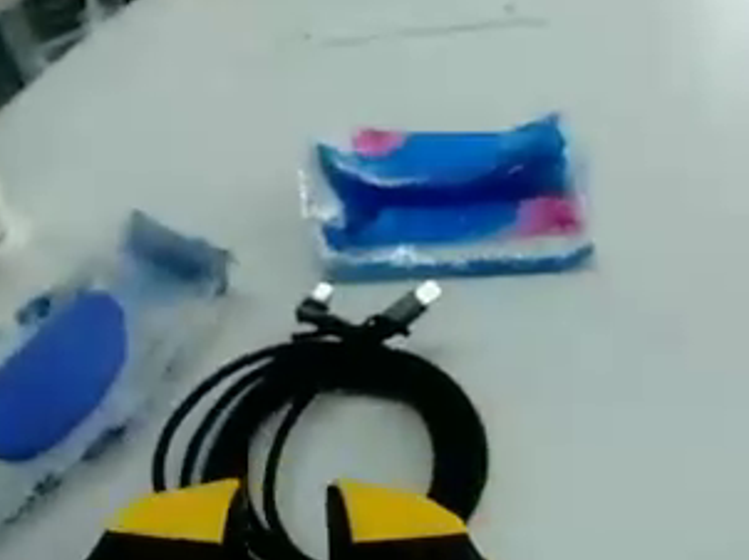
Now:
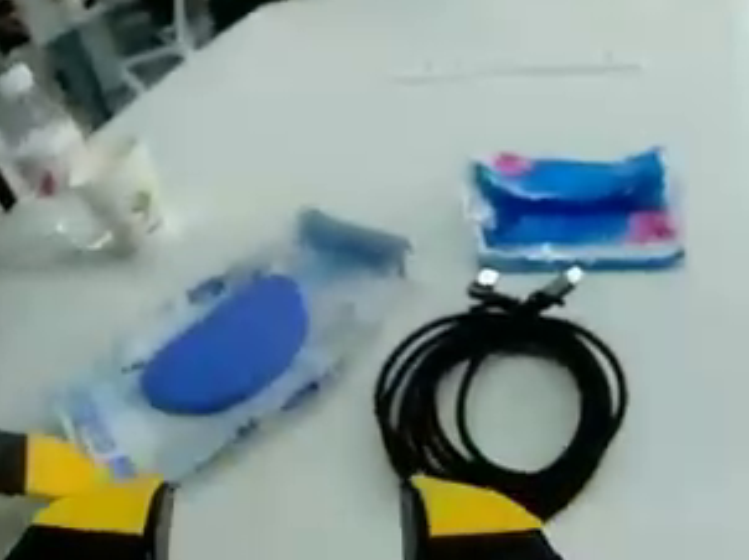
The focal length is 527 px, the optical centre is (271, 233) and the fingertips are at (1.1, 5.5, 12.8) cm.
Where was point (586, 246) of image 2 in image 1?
[459, 245]
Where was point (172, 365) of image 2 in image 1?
out of view
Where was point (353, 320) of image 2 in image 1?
[165, 350]
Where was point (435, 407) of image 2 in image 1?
[247, 463]
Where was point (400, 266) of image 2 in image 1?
[222, 281]
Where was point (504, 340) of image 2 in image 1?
[338, 377]
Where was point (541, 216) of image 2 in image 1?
[404, 208]
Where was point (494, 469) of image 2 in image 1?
[292, 548]
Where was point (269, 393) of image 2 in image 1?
[76, 437]
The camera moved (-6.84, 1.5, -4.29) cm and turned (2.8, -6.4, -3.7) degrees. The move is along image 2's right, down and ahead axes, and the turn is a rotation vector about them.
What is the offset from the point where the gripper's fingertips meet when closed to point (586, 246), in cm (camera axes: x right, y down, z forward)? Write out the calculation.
Same point in image 1: (459, 245)
Lens distortion: too large to triangulate
Estimated depth: about 25.6 cm
Right of the camera: about 17.6 cm
Down from the camera: about 0.7 cm
Offset = (right, down, depth) - fingertips = (17.6, 0.7, 25.6) - (1.1, 5.5, 12.8) = (16.5, -4.8, 12.8) cm
Would closing now pinch that exact spot? no
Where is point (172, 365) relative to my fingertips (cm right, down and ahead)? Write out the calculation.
Same point in image 1: out of view, so can't triangulate
Estimated depth: about 29.3 cm
Right of the camera: about -5.7 cm
Down from the camera: about 7.6 cm
Offset = (right, down, depth) - fingertips = (-5.7, 7.6, 29.3) - (1.1, 5.5, 12.8) = (-6.8, 2.1, 16.5) cm
Would closing now pinch that exact spot? no
